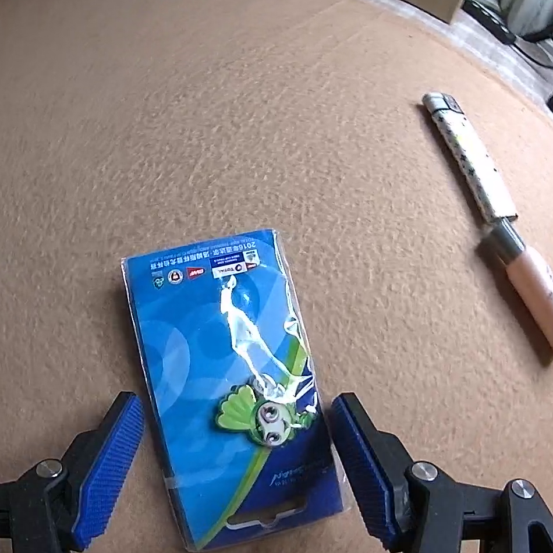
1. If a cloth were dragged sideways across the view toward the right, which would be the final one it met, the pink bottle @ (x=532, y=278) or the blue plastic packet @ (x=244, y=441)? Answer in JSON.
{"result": "the pink bottle"}
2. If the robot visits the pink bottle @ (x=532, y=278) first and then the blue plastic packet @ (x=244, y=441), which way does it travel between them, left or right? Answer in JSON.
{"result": "left"}
